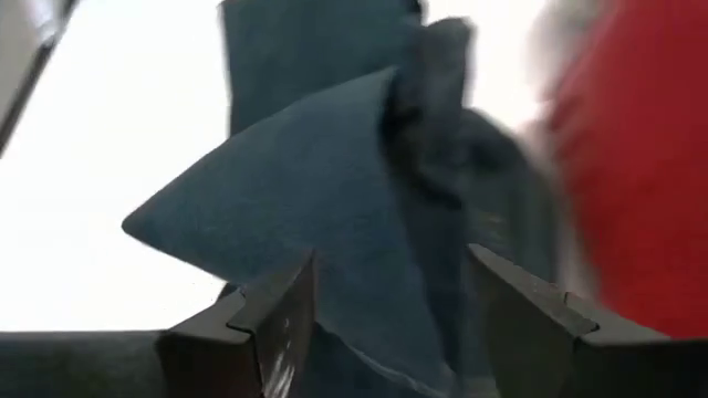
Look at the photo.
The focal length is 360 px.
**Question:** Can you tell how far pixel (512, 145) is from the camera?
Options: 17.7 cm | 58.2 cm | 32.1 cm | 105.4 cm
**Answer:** 32.1 cm

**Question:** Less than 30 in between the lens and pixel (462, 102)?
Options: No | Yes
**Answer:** Yes

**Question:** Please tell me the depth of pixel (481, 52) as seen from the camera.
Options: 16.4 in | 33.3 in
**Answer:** 16.4 in

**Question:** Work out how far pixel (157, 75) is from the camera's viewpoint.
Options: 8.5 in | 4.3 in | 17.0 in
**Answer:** 17.0 in

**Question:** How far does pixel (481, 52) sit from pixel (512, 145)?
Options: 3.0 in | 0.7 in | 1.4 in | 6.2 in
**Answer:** 6.2 in

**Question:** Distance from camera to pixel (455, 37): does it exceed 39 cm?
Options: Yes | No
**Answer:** No

